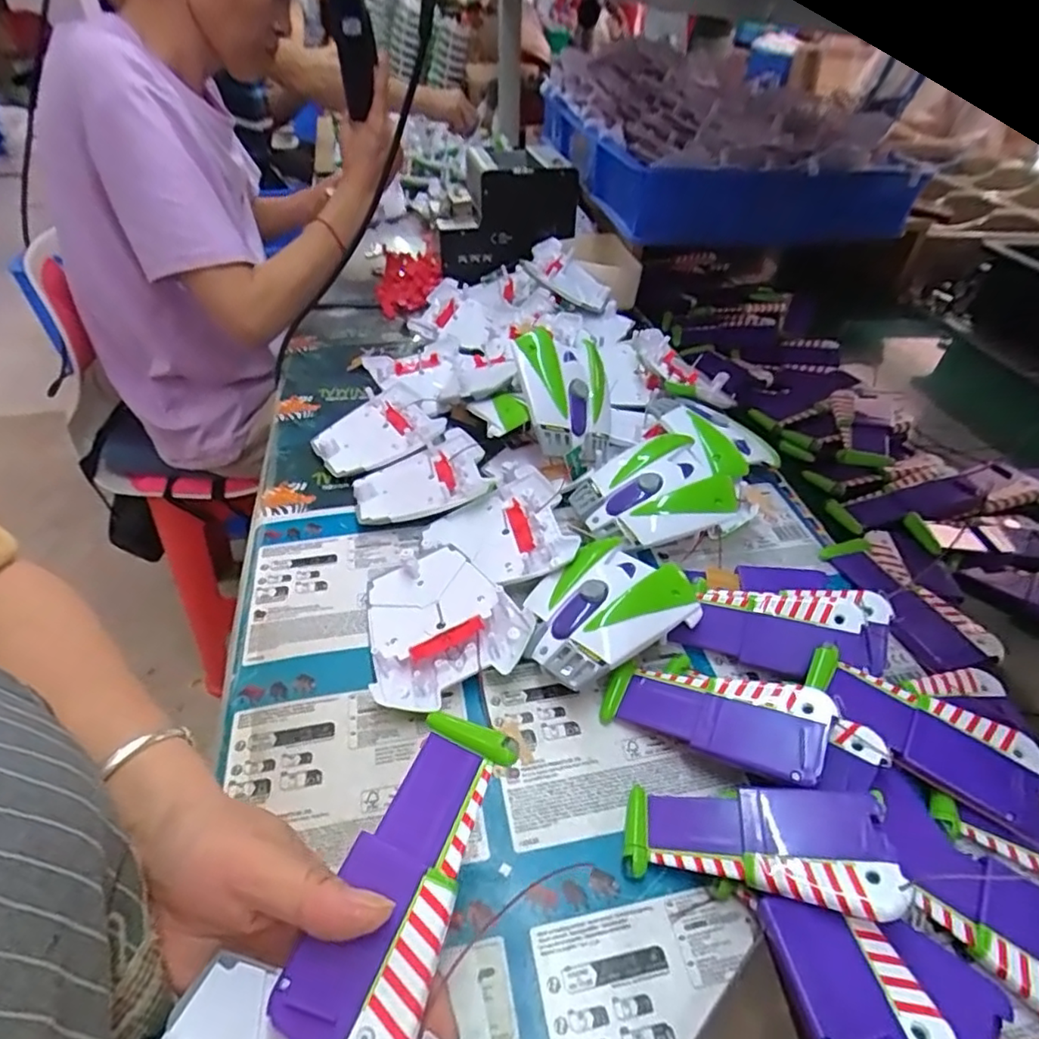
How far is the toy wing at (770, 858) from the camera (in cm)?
29.0
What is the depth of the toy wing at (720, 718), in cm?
33.9
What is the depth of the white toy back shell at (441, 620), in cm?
39.5
